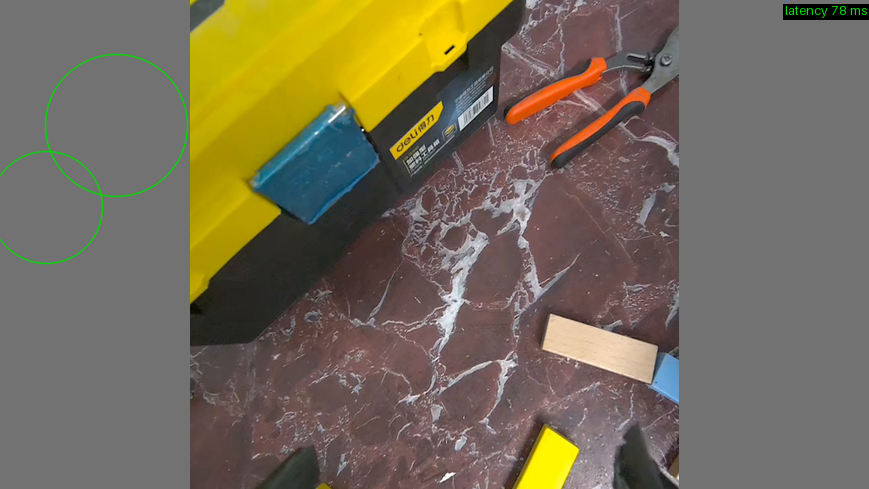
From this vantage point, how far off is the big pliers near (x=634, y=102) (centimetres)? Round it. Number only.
32

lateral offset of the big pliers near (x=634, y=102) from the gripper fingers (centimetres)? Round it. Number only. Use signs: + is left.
-16

